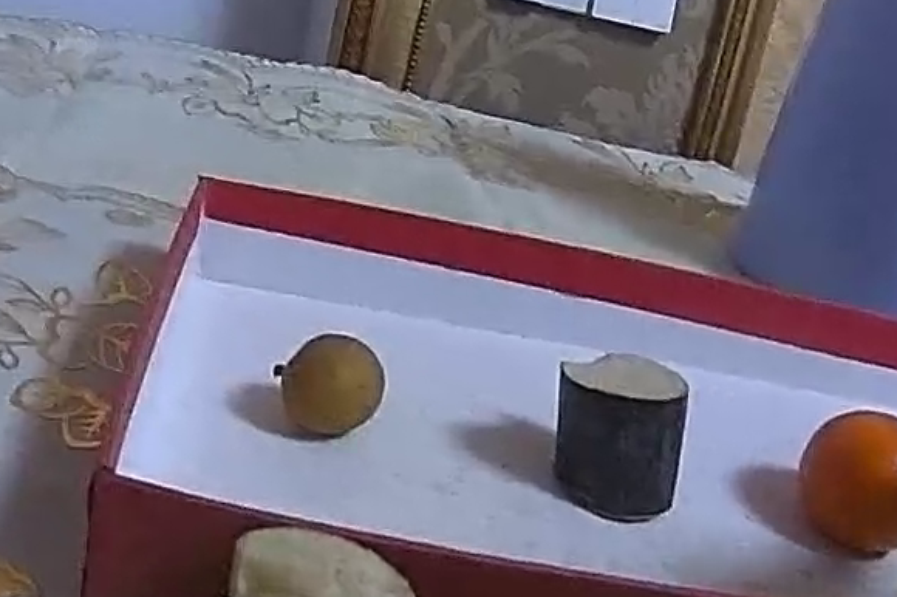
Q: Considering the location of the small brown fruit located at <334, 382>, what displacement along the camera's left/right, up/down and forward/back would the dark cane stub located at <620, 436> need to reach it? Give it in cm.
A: 7.1 to the left, 1.4 up, 0.9 forward
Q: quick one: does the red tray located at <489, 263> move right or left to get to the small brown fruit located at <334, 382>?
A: left
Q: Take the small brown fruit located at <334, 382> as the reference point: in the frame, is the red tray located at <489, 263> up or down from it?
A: up
